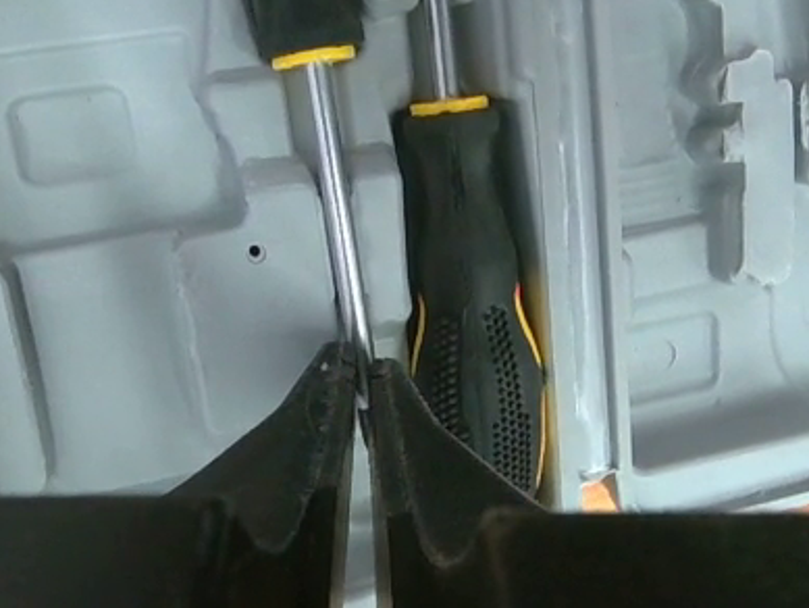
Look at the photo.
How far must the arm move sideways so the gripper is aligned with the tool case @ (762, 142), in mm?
82 to the right
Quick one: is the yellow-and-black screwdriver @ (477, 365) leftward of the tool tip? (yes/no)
no
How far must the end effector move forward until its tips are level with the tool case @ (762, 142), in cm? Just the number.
4.8
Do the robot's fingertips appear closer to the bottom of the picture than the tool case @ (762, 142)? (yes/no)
yes
